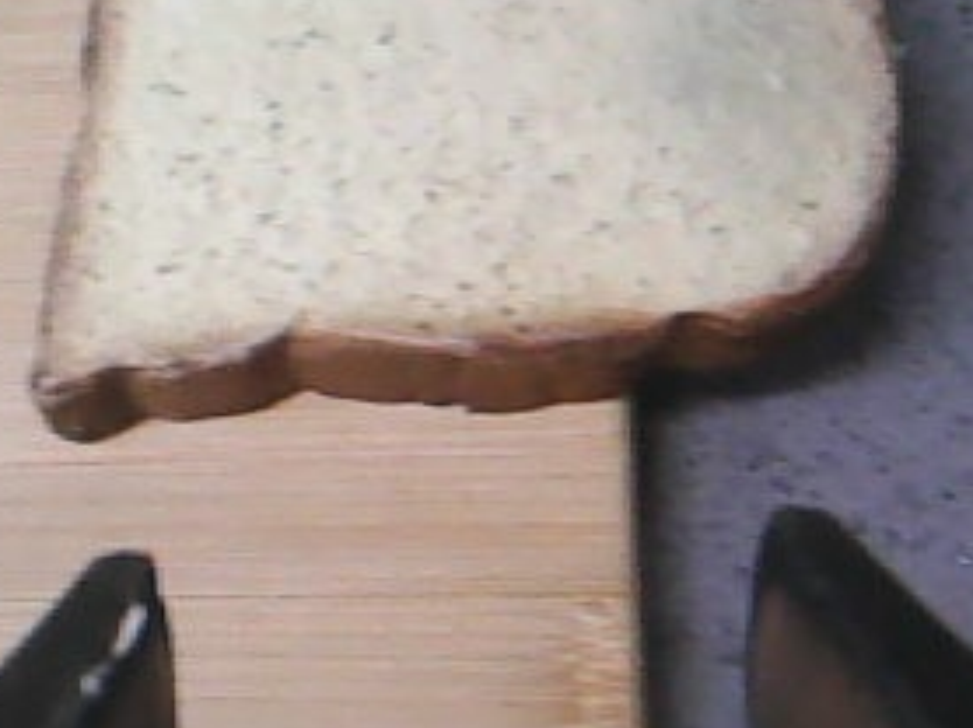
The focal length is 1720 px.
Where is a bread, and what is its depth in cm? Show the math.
Pixel: (509, 127)
Endpoints: (74, 156), (894, 102)
Size in the image = √((894 − 74)² + (156 − 102)²) = 822 px
Physical size ≈ 13.5 cm
Depth = focal length × physical size ÷ size in the image = 1720 × 13.5 ÷ 822 = 28.2 cm
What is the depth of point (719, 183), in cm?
27.0
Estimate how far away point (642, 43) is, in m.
0.288
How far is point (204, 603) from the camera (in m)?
0.261
